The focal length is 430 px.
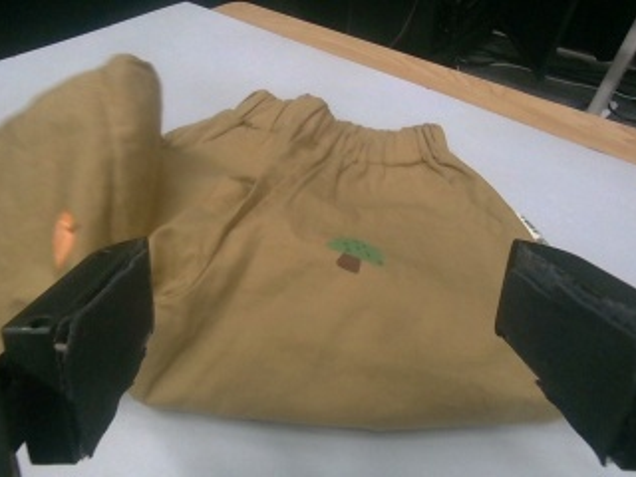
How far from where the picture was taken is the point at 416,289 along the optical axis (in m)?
0.238

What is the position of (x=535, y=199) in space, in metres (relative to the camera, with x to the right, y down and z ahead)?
(0.151, -0.027, 0.314)

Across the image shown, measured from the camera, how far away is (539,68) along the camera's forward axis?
1609mm

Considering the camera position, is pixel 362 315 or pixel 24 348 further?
pixel 362 315

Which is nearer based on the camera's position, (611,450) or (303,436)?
(611,450)

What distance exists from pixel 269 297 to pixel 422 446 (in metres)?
0.096

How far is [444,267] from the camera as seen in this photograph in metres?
0.257

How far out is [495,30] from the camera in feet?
6.352

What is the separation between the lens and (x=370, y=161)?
32.3 centimetres

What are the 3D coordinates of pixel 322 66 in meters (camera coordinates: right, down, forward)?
(0.004, -0.183, 0.460)

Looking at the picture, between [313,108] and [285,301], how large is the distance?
6.66 inches

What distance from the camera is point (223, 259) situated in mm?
216

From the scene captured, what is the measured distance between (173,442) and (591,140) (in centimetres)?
42.1

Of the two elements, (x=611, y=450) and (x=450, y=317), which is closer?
(x=611, y=450)

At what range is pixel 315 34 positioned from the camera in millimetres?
565

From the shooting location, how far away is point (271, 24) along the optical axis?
580 mm

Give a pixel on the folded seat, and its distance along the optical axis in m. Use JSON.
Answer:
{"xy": [307, 299], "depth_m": 0.221}

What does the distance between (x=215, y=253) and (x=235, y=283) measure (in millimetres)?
18
